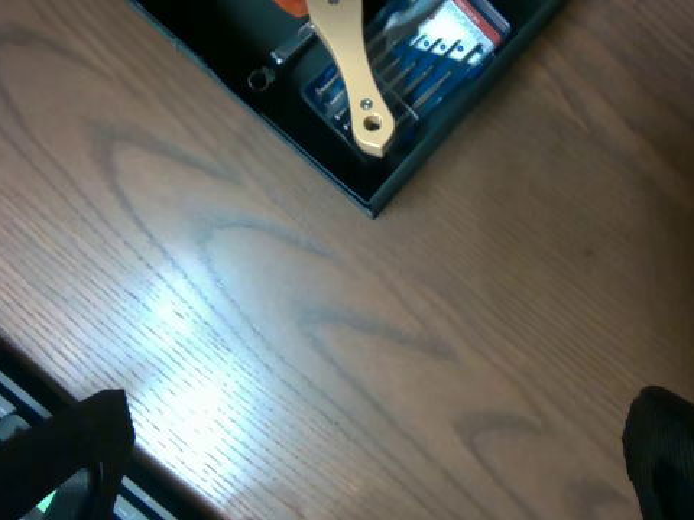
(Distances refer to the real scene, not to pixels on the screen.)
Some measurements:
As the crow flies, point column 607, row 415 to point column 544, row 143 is 20 cm.
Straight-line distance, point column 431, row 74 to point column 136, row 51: 21 cm.
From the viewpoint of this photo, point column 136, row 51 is 33 cm away.
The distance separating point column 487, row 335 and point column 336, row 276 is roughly 11 cm.
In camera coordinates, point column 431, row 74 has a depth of 31 cm.
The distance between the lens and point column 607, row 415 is 33 cm.
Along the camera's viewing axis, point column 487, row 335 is 33 cm out.
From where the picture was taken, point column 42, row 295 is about 34 cm away.
